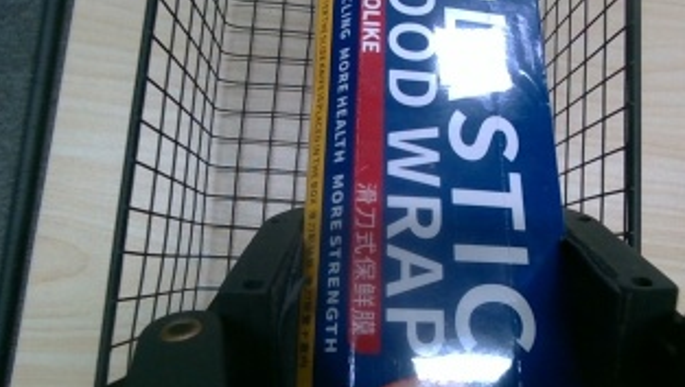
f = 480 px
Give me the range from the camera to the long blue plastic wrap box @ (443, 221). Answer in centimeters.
7.7cm

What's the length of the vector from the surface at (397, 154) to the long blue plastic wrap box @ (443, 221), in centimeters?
1.4cm

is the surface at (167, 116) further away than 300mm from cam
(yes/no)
No

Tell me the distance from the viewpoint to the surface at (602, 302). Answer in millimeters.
69mm

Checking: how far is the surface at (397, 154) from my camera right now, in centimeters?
8.0cm

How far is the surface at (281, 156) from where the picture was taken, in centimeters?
21.6cm

